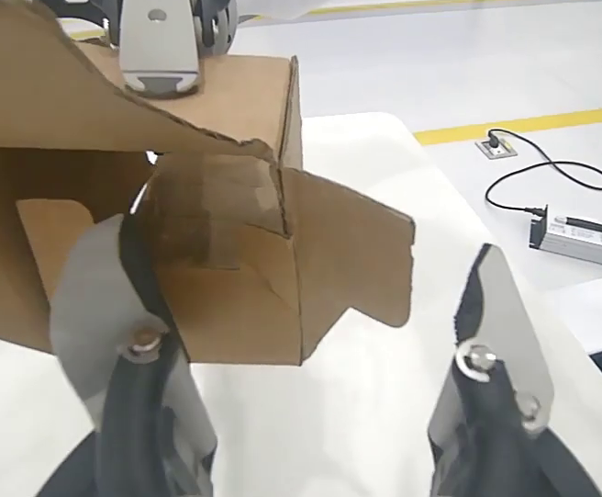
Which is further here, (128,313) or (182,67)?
(182,67)

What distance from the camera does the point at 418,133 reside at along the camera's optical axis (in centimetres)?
173.6

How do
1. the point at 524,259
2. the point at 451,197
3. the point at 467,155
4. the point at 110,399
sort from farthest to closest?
the point at 467,155 > the point at 524,259 > the point at 451,197 > the point at 110,399

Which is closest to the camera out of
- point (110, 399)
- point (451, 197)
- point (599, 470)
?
point (110, 399)

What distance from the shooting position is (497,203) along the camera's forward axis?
4.601 ft

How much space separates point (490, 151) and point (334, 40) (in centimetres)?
130.9

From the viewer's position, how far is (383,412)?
302mm

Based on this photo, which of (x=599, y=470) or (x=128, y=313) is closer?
(x=128, y=313)

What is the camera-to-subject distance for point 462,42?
7.852 ft

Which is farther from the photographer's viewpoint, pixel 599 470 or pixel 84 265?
pixel 599 470

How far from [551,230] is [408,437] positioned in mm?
1124

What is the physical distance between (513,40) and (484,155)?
1249 millimetres

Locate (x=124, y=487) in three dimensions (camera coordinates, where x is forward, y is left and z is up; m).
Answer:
(0.065, 0.026, -0.035)

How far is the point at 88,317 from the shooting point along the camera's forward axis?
9.5 cm

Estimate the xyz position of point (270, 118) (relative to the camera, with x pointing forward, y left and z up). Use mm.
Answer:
(116, 8, 34)

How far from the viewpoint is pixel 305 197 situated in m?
0.104

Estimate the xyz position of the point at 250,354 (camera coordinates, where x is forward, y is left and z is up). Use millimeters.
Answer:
(150, 17, -36)

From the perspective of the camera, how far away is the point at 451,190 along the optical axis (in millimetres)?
494

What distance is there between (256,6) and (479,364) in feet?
0.914

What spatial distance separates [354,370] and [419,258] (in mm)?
141

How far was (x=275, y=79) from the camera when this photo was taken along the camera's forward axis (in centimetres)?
14.3

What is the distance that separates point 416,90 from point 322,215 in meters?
2.109

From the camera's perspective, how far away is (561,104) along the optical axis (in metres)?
1.852
